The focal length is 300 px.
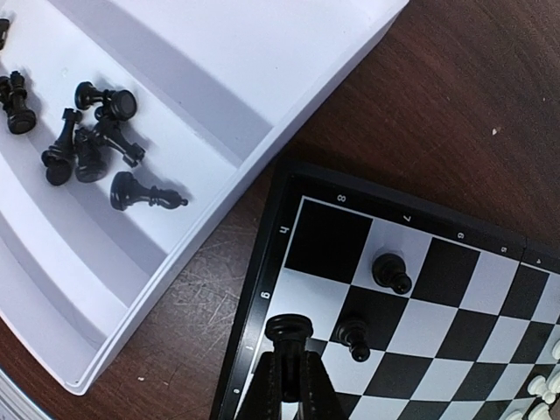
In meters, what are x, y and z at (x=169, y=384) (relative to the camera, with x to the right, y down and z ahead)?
(-0.075, 0.115, 0.160)

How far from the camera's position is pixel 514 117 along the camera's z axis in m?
0.132

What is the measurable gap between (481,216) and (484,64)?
0.087 metres

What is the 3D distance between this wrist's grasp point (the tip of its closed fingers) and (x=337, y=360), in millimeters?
55

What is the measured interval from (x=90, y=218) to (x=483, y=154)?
0.221 m

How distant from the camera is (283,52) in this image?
130 mm

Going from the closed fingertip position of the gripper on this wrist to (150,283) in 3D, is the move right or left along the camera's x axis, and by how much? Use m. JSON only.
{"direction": "left", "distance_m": 0.056}

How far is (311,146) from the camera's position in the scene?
0.139 m

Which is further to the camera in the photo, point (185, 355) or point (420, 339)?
point (185, 355)

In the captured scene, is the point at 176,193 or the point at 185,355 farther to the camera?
the point at 185,355

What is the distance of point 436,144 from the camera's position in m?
0.136

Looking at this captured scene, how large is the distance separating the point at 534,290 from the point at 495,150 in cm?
8.7

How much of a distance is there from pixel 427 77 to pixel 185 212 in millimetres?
142

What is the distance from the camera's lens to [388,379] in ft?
0.448

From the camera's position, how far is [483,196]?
0.455 ft

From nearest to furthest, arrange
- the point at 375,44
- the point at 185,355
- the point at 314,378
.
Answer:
the point at 314,378
the point at 375,44
the point at 185,355

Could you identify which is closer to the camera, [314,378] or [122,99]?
[314,378]

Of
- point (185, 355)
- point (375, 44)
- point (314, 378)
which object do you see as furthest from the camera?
point (185, 355)

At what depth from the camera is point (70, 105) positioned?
0.136 metres

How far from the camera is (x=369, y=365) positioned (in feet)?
0.444

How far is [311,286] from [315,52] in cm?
11.0

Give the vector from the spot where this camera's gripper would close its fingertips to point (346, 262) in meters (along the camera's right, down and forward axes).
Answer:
(0.026, -0.030, 0.037)

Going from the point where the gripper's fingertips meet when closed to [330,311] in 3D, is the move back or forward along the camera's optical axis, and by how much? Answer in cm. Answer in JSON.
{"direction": "forward", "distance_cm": 4.0}

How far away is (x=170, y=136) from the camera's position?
13.7 cm

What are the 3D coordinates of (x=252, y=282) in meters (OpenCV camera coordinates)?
(-0.015, 0.034, 0.132)

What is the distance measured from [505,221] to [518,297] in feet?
0.148

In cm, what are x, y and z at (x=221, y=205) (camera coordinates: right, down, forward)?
(-2.3, -0.1, 10.7)
